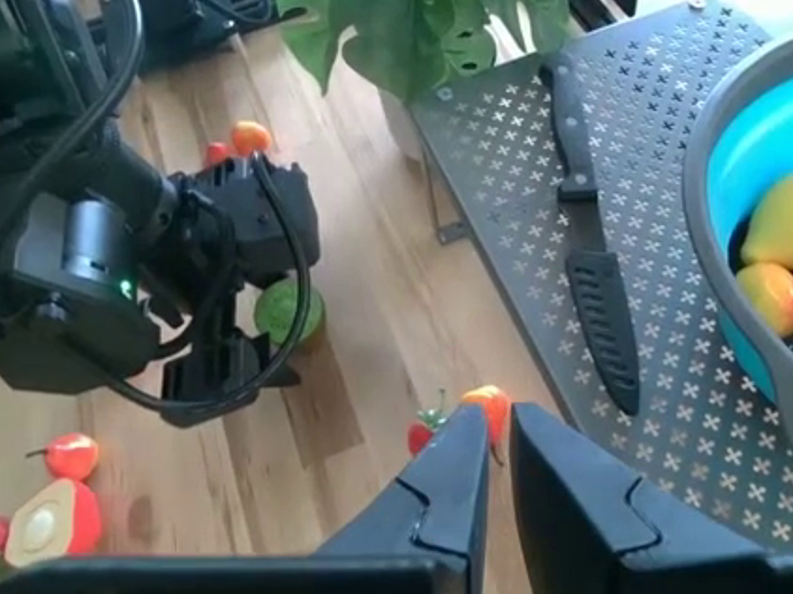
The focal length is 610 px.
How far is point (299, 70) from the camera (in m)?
0.580
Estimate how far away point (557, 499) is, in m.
0.075
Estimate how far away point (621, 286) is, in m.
0.281
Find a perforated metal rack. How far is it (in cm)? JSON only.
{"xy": [705, 442], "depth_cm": 25.0}
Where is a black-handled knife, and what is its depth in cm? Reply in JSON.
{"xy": [592, 264], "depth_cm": 28.9}
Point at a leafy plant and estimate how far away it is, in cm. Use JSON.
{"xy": [421, 44], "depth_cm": 32.8}
